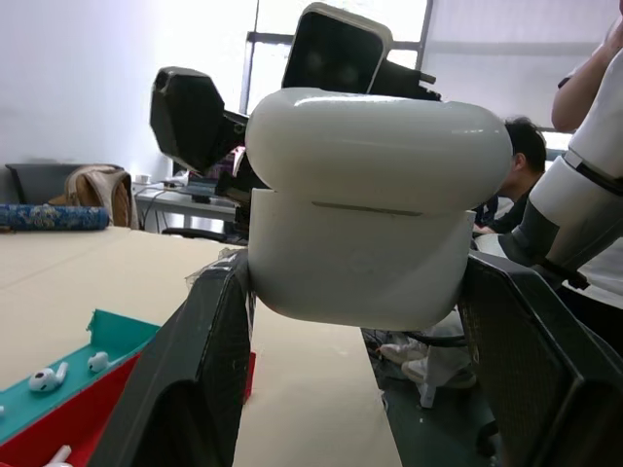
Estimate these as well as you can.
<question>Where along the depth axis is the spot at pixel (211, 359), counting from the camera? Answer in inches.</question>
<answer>2.5 inches</answer>
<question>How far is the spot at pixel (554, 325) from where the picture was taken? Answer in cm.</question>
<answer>6.3 centimetres</answer>
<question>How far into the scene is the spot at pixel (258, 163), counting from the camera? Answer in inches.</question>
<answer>3.1 inches</answer>
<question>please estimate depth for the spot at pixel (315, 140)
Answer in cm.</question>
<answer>7.2 centimetres</answer>
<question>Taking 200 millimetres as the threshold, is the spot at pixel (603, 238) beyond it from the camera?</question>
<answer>Yes</answer>
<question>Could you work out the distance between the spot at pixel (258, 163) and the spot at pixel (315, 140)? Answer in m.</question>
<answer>0.014 metres</answer>
